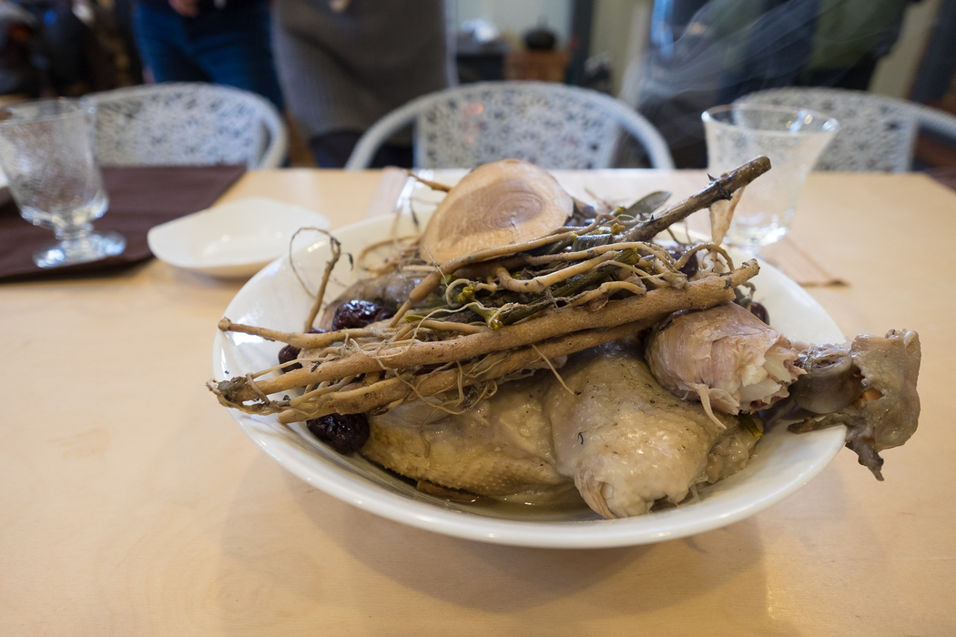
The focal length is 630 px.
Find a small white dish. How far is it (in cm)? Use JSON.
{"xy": [232, 237], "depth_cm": 54.9}
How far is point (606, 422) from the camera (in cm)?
26.5
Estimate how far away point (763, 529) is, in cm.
29.4
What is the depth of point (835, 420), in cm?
26.0
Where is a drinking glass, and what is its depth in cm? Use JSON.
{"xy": [783, 154], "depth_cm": 43.6}
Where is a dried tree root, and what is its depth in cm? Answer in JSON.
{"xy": [493, 341], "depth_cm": 26.3}
